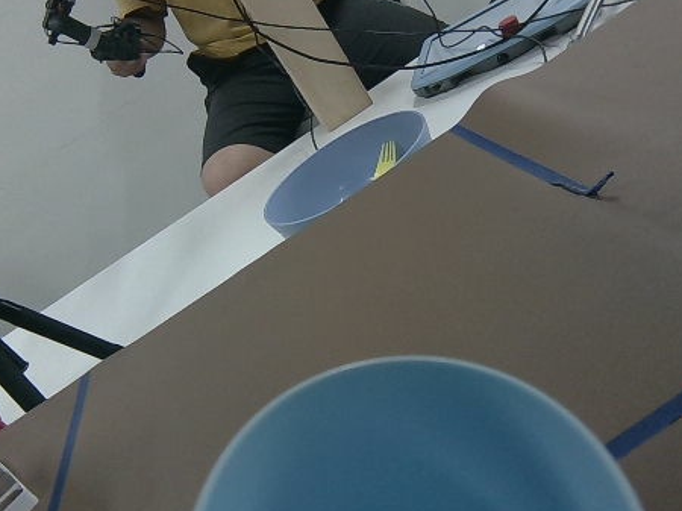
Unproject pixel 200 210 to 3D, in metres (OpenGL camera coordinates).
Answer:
(-0.249, 0.081, -1.264)

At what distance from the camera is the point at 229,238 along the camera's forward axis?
3.453 ft

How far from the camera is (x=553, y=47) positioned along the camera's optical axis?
0.945 meters

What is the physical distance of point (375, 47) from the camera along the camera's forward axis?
4.629 feet

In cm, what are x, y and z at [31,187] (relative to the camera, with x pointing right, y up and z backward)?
(-100.1, 22.1, -231.2)

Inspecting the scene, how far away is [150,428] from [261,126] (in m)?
0.961

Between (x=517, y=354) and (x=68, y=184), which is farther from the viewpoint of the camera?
(x=68, y=184)

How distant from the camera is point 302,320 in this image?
19.72 inches

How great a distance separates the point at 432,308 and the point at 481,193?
122mm

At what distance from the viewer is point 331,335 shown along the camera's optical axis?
0.464m

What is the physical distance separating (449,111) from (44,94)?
1.681 m

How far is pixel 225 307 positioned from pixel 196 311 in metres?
0.041

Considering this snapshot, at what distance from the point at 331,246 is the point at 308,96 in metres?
0.662

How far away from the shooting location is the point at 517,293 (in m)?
0.389

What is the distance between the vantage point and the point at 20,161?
2.277 m

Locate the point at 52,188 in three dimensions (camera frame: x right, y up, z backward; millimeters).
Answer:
(-941, 218, -2333)

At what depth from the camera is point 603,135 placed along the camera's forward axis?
18.65 inches

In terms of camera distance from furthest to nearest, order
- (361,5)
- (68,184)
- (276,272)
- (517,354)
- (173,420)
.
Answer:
(68,184) > (361,5) > (276,272) > (173,420) > (517,354)

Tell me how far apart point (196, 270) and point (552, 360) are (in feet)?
2.481

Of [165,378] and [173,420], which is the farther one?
[165,378]

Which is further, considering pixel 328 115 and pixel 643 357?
pixel 328 115

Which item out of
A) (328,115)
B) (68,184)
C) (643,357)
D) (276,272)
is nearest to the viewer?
(643,357)

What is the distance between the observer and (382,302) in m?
0.461
